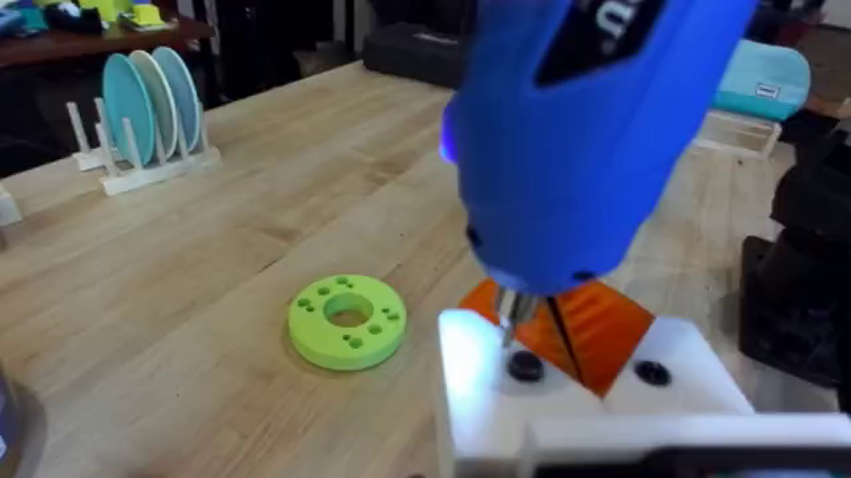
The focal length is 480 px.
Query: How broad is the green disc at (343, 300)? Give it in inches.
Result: 3.4 in.
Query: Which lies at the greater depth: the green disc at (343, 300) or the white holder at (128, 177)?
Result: The white holder.
